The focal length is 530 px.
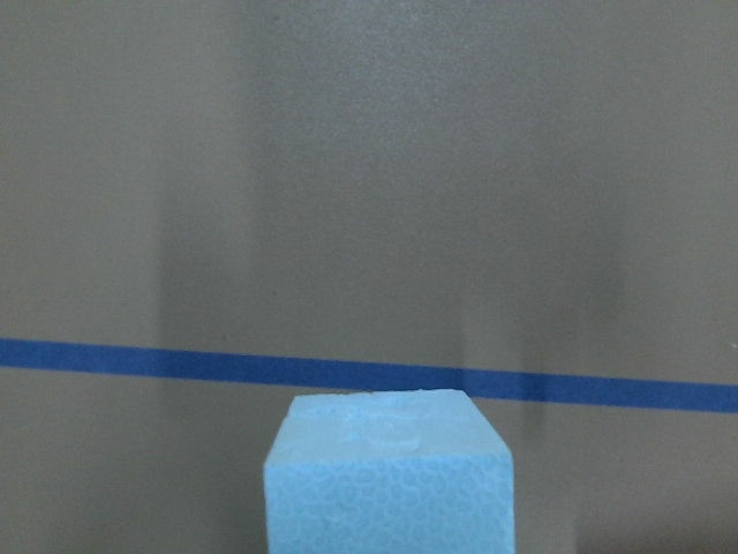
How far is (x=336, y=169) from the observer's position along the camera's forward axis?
18.3 centimetres

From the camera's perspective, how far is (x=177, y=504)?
190 millimetres

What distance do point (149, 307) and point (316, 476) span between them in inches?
3.89

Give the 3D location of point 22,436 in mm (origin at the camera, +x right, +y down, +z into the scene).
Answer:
(-123, 57, 188)

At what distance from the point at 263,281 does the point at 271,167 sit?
3.9 centimetres

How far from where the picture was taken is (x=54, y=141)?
18.2 centimetres

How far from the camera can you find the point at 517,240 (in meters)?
0.18

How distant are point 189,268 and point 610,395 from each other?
6.09 inches

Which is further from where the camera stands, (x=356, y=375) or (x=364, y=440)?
(x=356, y=375)

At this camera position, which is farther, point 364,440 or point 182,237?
point 182,237

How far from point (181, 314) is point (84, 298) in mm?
34

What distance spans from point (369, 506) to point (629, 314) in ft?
0.39

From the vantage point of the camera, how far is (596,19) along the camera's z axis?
0.18 meters

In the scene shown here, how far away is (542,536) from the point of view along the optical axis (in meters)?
0.19

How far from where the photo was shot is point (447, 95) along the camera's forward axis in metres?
0.18

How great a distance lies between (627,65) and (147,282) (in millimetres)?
182

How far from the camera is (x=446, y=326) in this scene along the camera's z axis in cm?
18.7

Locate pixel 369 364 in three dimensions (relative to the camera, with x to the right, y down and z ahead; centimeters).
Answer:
(0.0, 3.1, 18.7)

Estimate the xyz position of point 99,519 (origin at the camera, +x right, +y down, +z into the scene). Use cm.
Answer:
(-9.6, 8.8, 19.0)

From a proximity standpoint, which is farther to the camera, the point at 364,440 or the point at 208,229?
the point at 208,229

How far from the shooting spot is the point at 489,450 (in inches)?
4.79
